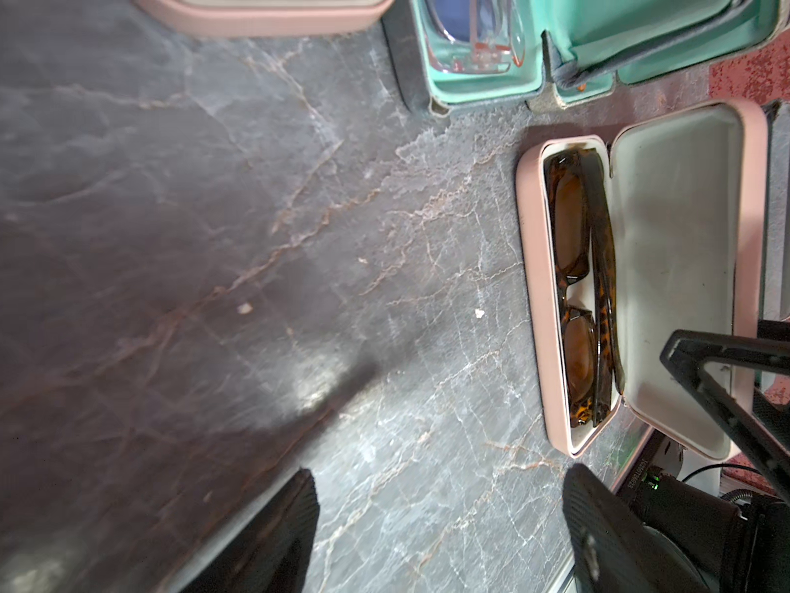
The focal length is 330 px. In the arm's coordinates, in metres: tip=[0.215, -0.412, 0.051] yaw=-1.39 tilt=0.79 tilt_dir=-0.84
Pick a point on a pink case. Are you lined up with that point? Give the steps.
Pink case: pixel (206, 21)
Going straight down, the gripper lands at: (374, 431)
Offset right in the picture ≈ -0.046 m
Offset up in the picture ≈ 0.110 m
Picture right, in the arm's axes = (cos(yaw), sin(yaw)) = (cos(-1.39), sin(-1.39)) = (0.180, -0.984)
Picture up, in the arm's axes = (-sin(yaw), cos(yaw)) = (0.984, 0.180)
Move = offset right × picture right + offset up × picture up = -0.046 × (0.180, -0.984) + 0.110 × (0.984, 0.180) = (0.100, 0.065) m
Goal = tip + move = (0.215, -0.412) + (0.100, 0.065) = (0.315, -0.347) m
Distance to move = √(0.100² + 0.065²) = 0.119 m
Lined up (within 0.02 m)? 0.119 ≥ 0.02, so no
